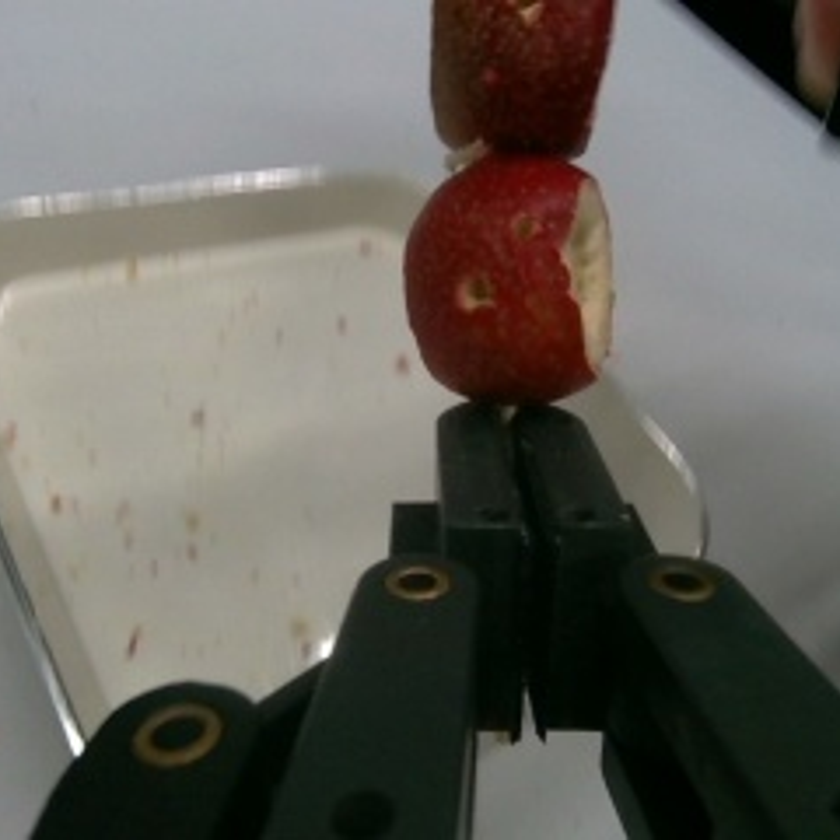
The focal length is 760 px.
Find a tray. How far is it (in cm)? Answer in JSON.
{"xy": [194, 397], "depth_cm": 17.9}
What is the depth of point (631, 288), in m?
0.274
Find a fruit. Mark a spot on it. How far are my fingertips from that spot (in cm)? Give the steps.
Where the fingertips would meet: at (489, 470), depth ~ 11.4 cm
Fruit: at (509, 278), depth ~ 8.8 cm
Forward = object depth - fingertip depth = 8.8 - 11.4 = -2.6 cm
Right of the fingertips ~ 0.0 cm
Down from the fingertips ~ -2.4 cm
Total distance = sqrt(forward**2 + right**2 + down**2) = sqrt((-2.6)**2 + 0.0**2 + (-2.4)**2) = 3.5 cm
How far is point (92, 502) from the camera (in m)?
0.155
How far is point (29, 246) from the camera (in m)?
0.180
